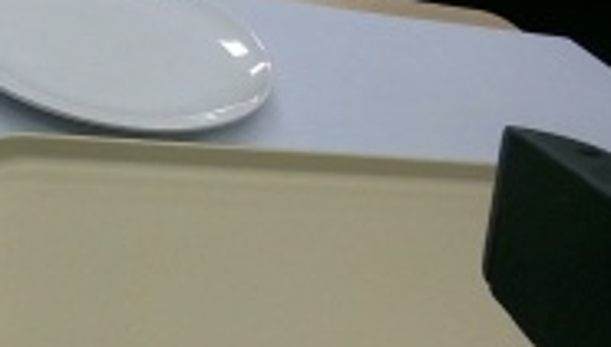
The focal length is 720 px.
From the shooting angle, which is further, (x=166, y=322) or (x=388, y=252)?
(x=388, y=252)

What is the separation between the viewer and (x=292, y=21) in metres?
0.55

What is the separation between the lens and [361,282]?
0.34 meters

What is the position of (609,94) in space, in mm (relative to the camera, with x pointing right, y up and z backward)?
(242, 66, -636)

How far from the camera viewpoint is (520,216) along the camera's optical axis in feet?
0.34

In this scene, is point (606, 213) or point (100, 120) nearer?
point (606, 213)

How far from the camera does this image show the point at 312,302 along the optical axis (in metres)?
0.32

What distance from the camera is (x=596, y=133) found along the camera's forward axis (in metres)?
0.57

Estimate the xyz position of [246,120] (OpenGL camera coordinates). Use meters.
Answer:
(-0.035, 0.031, -0.419)

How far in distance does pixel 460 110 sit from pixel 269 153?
0.664 feet

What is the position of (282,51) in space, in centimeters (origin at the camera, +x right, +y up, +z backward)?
(-1.7, 8.7, -50.9)

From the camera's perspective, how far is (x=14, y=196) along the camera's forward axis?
292 mm

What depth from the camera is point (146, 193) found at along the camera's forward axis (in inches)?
12.91

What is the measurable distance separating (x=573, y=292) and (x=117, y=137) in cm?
29.4

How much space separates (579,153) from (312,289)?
234mm

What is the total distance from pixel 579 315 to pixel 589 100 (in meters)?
0.56

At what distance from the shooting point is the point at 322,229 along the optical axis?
1.188 feet

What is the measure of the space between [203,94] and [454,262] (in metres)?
0.16

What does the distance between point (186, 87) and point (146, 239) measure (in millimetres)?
137

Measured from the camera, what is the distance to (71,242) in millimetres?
284

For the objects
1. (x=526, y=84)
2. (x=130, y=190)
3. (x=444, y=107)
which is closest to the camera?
(x=130, y=190)

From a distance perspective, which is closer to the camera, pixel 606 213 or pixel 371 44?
pixel 606 213

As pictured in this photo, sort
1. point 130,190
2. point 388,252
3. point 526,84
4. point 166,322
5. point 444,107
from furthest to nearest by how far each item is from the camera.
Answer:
point 526,84, point 444,107, point 388,252, point 130,190, point 166,322
